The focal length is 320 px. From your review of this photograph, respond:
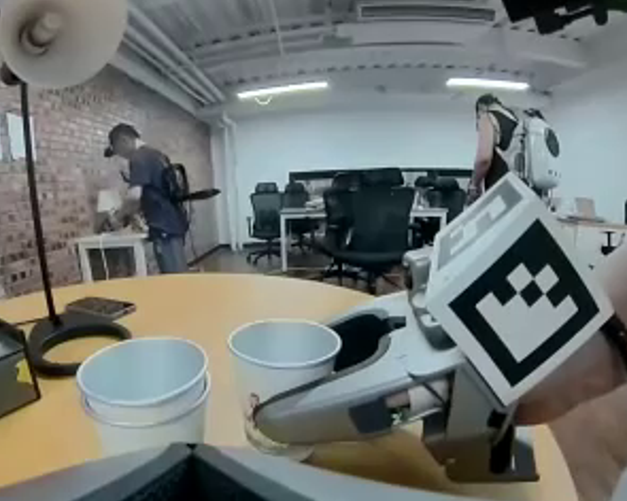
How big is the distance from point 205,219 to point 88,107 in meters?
3.047

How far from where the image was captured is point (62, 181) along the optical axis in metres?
1.742

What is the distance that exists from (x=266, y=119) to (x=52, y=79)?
16.823ft

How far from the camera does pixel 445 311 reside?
142mm

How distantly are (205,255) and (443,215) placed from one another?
3346mm

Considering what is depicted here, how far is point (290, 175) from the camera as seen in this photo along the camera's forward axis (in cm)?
519.8

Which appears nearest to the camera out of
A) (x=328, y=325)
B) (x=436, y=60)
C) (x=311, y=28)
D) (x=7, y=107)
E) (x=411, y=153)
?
(x=328, y=325)

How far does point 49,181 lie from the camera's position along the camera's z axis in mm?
1613

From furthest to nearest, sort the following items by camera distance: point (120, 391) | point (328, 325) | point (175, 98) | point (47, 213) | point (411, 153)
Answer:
1. point (411, 153)
2. point (175, 98)
3. point (47, 213)
4. point (328, 325)
5. point (120, 391)

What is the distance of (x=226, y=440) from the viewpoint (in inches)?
8.75

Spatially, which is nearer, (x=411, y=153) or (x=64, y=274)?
(x=64, y=274)

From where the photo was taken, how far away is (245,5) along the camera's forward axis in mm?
2858

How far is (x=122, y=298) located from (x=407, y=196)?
2.478 meters

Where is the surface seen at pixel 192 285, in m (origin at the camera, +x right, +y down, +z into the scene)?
(-0.267, 0.077, 0.683)

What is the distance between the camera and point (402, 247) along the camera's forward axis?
8.737 feet

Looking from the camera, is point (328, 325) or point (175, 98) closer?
point (328, 325)

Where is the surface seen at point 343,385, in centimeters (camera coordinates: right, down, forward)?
(1.8, 6.9, 16.5)

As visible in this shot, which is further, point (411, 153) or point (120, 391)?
point (411, 153)

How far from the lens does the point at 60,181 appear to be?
5.637 ft

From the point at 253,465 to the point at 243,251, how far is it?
5.508m

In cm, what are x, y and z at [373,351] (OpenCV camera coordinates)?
(4.7, 7.4, 24.4)

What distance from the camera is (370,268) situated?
93.01 inches

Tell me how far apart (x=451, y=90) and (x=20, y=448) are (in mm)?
5613
